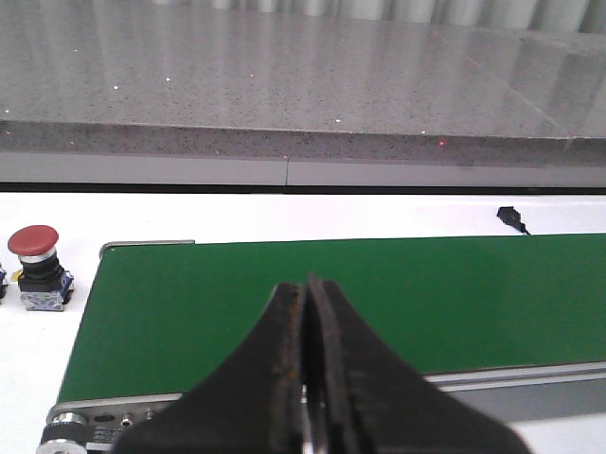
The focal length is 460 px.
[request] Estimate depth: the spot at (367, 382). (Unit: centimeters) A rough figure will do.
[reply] 7
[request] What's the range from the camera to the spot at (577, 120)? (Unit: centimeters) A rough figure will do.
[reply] 67
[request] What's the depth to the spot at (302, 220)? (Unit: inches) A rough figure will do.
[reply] 23
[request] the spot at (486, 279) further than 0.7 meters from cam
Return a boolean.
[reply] False
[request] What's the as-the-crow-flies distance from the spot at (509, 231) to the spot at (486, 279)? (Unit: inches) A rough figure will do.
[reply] 8
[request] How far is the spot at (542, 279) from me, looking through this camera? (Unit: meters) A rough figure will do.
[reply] 0.42
